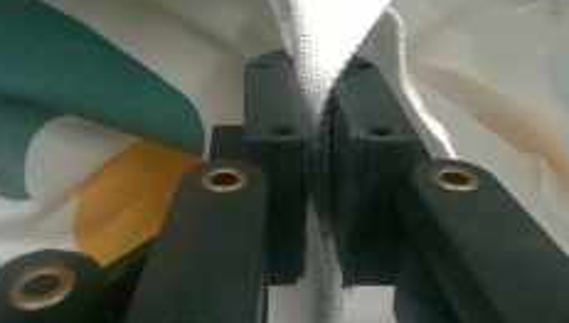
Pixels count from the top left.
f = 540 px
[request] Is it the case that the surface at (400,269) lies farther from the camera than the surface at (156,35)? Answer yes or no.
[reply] no
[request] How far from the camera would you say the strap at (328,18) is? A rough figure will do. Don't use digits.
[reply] ten centimetres
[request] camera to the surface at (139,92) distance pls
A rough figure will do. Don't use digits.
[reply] sixteen centimetres
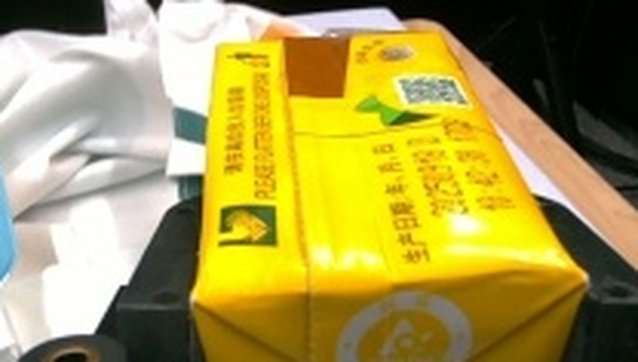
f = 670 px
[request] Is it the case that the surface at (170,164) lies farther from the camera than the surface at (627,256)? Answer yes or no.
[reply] no
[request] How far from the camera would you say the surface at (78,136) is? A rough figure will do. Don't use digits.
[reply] forty-two centimetres
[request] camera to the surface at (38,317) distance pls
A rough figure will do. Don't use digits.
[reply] thirty-one centimetres
